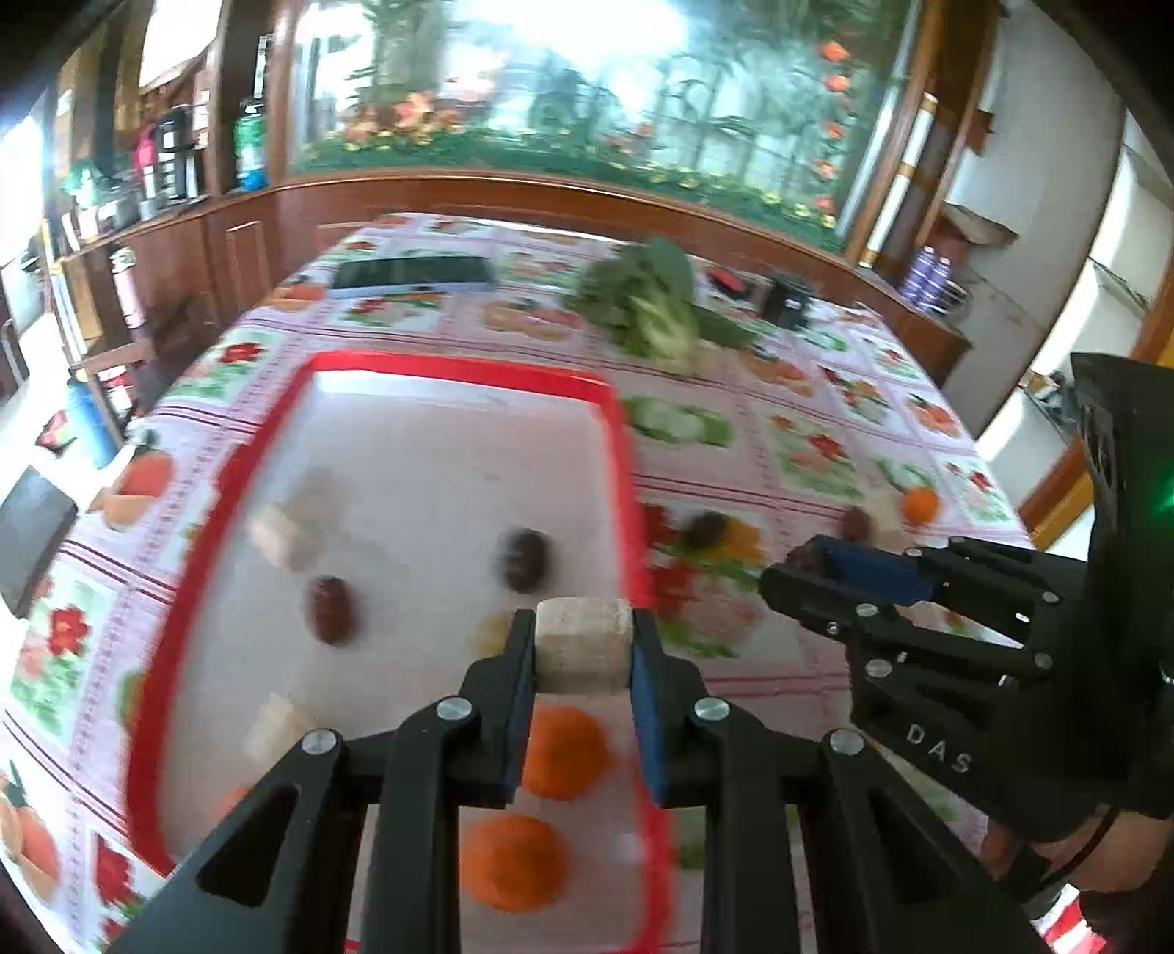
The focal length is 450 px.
Check whether the width of the dark fruit located at column 523, row 558 is under 50 mm. Return a boolean. Answer: true
How far back from the lens is the small orange located at column 919, row 501 in millimeters? Leave out the unit. Answer: 284
Estimate the distance between the camera and the fruit-print cloth. (Unit: millimeters) Leave out the unit. Answer: 316
